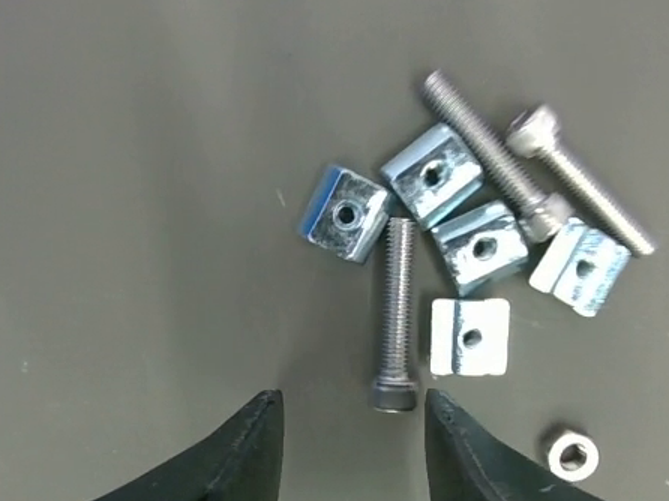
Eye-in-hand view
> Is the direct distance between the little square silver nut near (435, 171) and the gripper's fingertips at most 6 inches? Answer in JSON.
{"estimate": true}
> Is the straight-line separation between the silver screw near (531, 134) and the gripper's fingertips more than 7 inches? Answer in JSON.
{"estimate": false}
